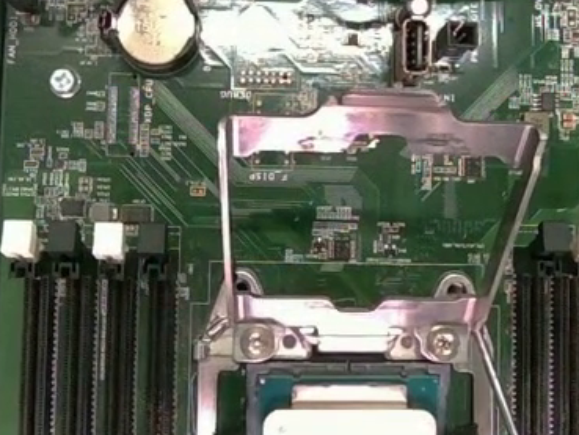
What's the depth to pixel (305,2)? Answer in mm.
About 164 mm.
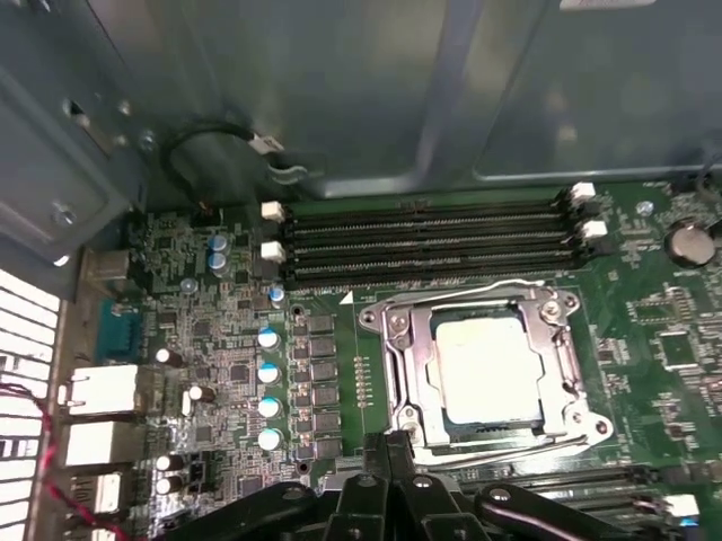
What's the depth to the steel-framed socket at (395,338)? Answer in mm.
About 202 mm.
